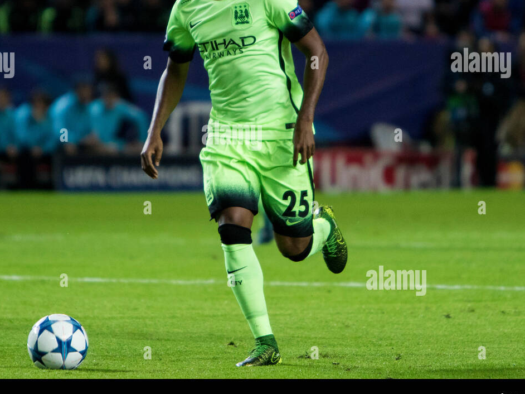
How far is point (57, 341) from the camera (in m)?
6.160
